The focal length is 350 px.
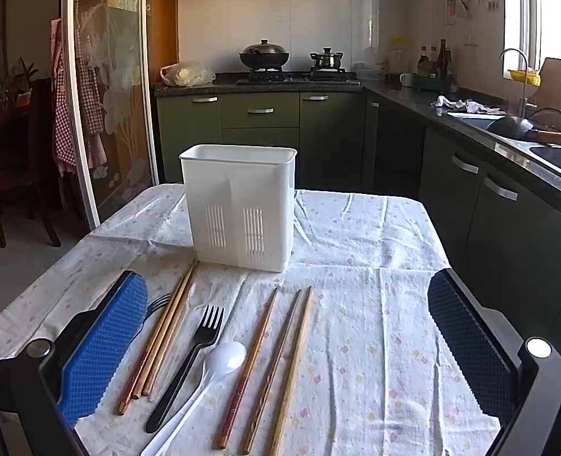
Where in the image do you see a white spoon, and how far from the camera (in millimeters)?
[199,394], 296 millimeters

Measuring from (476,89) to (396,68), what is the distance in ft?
2.737

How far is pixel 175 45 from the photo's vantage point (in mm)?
2208

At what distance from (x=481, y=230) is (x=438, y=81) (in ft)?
4.411

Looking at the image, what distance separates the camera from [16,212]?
2.110 metres

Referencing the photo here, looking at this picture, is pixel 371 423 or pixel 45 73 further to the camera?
pixel 45 73

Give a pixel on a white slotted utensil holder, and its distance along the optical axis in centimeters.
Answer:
(240, 203), 43.0 centimeters

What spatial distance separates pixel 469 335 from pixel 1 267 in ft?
7.265

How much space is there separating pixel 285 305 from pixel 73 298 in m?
0.283

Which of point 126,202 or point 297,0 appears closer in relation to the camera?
point 126,202

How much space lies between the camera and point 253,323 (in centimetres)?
38.9

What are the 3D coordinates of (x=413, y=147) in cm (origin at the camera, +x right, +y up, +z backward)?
(52.1, 30.6, -125.9)

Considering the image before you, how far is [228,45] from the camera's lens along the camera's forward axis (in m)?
2.234

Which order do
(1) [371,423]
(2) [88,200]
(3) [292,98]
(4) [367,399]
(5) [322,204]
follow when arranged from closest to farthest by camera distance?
1. (1) [371,423]
2. (4) [367,399]
3. (5) [322,204]
4. (2) [88,200]
5. (3) [292,98]

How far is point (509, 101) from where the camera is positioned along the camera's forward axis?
1.296m

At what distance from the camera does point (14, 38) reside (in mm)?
2067

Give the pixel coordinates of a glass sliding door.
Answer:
(106,62)

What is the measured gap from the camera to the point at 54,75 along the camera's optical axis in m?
1.255

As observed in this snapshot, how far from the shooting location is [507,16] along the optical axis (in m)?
1.152

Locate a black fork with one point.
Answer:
[188,362]

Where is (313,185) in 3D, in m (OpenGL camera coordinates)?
(0.210, 0.268, -2.201)
